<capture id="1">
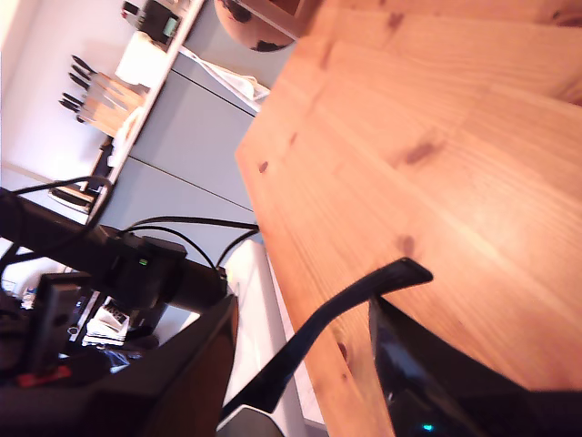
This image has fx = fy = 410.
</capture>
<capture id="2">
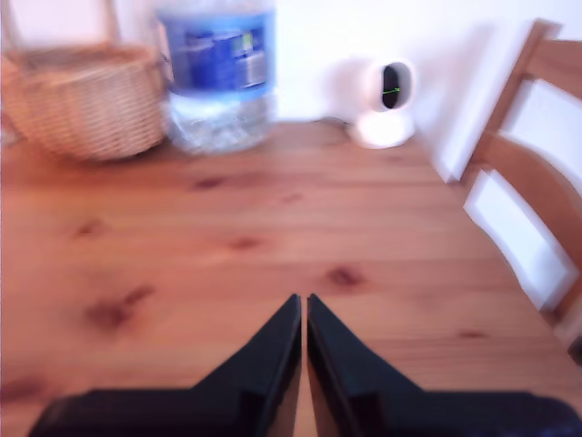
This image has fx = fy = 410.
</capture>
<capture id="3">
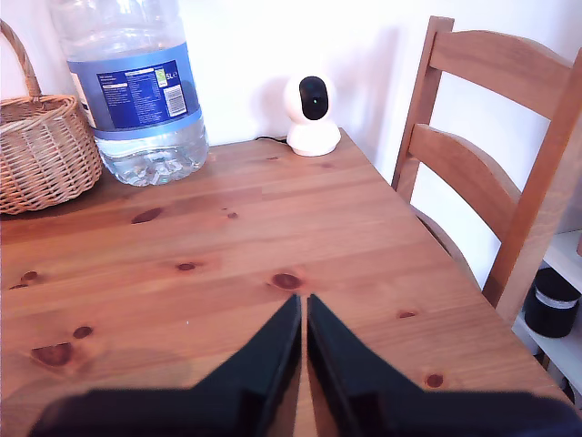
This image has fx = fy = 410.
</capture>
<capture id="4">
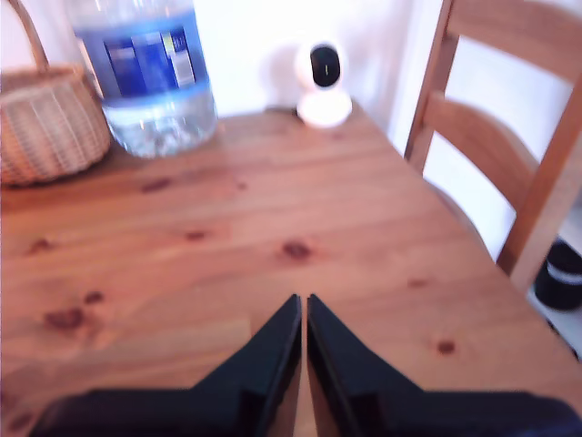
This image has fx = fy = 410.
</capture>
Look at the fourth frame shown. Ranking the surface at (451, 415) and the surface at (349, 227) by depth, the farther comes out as the surface at (349, 227).
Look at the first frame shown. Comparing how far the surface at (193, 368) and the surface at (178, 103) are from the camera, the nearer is the surface at (193, 368).
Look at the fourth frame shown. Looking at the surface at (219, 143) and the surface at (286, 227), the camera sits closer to the surface at (286, 227).
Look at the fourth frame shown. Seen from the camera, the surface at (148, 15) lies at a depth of 478mm.
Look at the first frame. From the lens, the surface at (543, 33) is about 289mm away.
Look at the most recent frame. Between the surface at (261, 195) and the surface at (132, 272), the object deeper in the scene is the surface at (261, 195).
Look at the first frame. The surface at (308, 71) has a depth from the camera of 709mm.
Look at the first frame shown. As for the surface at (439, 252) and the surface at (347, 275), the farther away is the surface at (347, 275).
